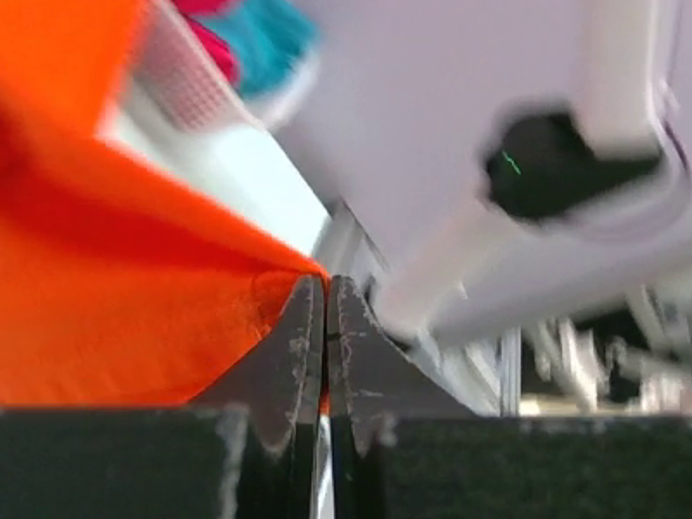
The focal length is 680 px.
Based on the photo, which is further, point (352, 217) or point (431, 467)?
point (352, 217)

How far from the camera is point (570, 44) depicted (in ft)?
2.710

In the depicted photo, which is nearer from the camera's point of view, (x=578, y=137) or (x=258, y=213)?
(x=578, y=137)

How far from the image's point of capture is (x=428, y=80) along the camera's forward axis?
89.3 centimetres

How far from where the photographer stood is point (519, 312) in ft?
3.527

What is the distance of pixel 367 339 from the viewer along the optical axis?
0.343 feet

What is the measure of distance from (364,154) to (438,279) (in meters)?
0.382

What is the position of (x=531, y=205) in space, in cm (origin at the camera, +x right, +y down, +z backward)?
(15.0, -4.5, -54.7)

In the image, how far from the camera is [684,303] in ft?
3.768

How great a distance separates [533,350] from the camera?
165.5cm

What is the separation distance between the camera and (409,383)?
0.088 metres

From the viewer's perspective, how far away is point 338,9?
0.863 metres

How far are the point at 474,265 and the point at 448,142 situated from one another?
360 millimetres

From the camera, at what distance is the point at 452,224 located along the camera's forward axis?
604 millimetres

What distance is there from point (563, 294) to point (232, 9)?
2.092 ft

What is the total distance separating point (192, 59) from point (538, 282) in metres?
0.628

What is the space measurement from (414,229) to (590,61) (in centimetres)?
55.9

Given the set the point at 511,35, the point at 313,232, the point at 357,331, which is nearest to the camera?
the point at 357,331

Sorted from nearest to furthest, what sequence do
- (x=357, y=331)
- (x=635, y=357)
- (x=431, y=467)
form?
(x=431, y=467) → (x=357, y=331) → (x=635, y=357)

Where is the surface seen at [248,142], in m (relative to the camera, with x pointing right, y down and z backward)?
(-0.129, -0.154, -0.880)

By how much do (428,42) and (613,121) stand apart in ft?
1.359

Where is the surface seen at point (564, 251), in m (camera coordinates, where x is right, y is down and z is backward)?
(0.320, -0.013, -0.996)

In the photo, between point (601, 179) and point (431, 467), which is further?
point (601, 179)
